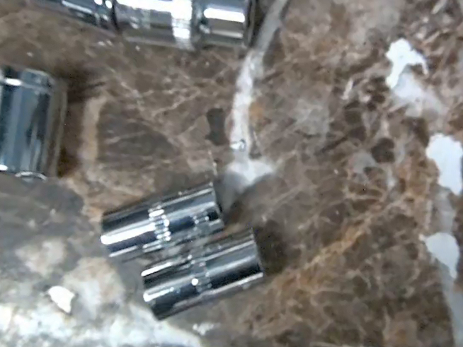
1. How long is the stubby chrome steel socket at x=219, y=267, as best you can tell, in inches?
1.0 inches
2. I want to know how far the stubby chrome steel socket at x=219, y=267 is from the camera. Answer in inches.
3.9 inches
